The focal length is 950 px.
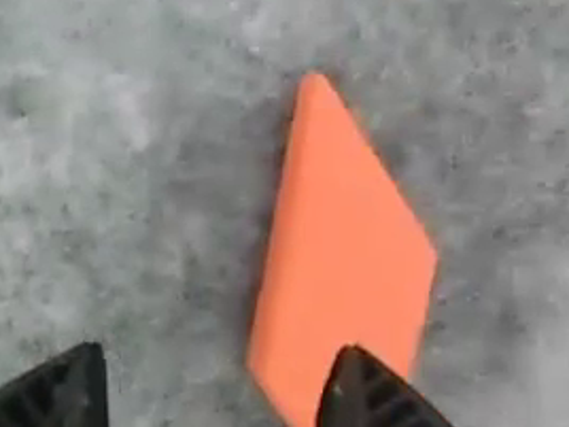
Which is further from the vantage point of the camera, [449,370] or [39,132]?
[449,370]

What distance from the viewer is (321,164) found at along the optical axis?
14.6 cm

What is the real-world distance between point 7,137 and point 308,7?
5.1cm

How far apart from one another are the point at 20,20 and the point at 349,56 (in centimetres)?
5.2

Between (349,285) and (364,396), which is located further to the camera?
(349,285)

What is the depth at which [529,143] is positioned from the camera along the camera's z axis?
16.8cm

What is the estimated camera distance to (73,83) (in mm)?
143

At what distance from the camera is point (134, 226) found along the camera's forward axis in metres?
0.150

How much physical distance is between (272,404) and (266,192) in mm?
37

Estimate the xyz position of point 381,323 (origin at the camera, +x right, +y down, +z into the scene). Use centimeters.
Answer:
(1.5, 1.8, 15.4)

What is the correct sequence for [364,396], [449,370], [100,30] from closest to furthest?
1. [364,396]
2. [100,30]
3. [449,370]

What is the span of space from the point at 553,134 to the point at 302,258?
0.052 meters

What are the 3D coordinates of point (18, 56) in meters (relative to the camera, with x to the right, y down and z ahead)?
(-0.040, -0.024, 0.140)

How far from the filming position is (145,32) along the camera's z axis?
0.474ft

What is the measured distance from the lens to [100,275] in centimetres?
15.0

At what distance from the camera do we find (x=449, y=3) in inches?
6.24

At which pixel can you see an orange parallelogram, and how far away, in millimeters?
(338, 253), 149 millimeters

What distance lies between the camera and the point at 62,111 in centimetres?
14.3
